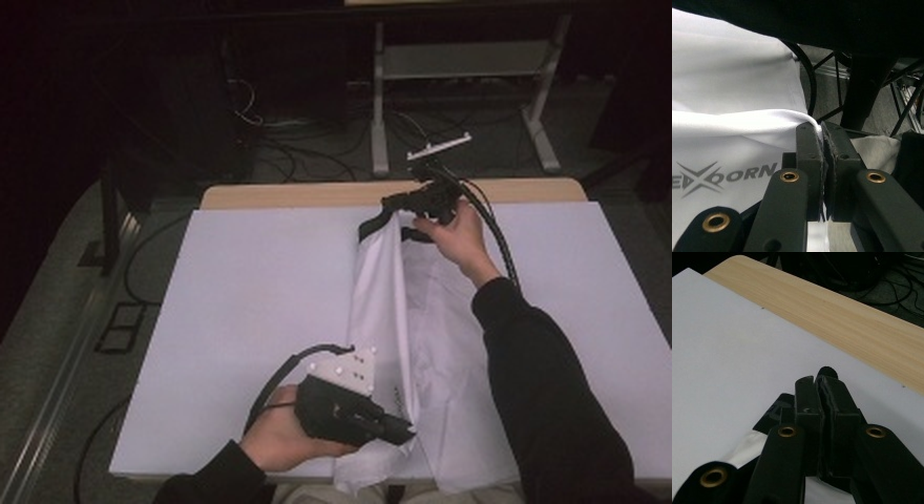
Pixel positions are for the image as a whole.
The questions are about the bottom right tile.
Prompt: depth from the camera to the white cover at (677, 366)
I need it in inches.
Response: 10.7 in

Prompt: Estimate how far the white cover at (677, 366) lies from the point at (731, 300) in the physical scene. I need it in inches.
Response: 4.8 in

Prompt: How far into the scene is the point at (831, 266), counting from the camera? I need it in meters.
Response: 1.256 m

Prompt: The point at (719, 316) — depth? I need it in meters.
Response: 0.311 m

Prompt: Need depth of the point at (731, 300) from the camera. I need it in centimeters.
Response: 32.7 cm

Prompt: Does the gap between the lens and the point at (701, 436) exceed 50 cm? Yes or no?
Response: no

